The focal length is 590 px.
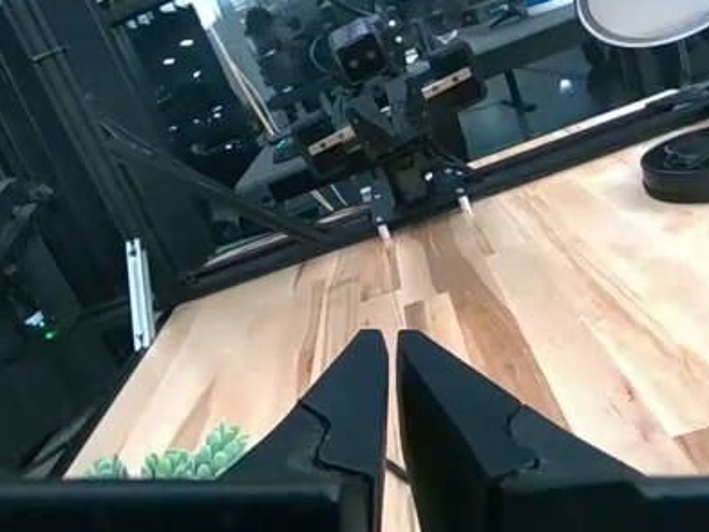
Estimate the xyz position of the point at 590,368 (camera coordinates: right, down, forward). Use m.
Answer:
(0.154, 0.067, 0.386)

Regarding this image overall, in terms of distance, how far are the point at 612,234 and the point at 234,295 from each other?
466 mm

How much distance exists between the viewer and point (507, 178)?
0.759m

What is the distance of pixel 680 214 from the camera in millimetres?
531

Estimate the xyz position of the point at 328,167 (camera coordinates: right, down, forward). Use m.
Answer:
(-0.027, -0.100, 0.590)

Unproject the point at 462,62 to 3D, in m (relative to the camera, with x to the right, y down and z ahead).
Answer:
(0.104, -0.197, 0.561)

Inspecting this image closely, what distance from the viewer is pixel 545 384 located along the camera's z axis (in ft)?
1.278

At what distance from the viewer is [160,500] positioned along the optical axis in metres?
0.034

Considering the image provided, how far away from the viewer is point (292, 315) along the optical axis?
647mm

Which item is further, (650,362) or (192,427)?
(192,427)

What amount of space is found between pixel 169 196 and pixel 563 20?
80.5 centimetres

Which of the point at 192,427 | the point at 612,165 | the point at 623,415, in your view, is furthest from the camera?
the point at 612,165

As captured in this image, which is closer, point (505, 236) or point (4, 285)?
point (505, 236)

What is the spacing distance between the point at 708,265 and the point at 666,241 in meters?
0.058

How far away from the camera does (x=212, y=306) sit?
771mm

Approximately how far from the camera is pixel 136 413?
0.565m

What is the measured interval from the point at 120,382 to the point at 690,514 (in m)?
0.682

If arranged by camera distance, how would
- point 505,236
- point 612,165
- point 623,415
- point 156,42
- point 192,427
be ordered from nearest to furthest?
1. point 623,415
2. point 192,427
3. point 505,236
4. point 612,165
5. point 156,42

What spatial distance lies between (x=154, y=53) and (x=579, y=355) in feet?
11.046

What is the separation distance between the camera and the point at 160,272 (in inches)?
32.17

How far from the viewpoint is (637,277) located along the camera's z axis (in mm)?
464

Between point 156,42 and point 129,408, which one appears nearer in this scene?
point 129,408

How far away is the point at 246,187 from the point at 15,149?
1979 millimetres
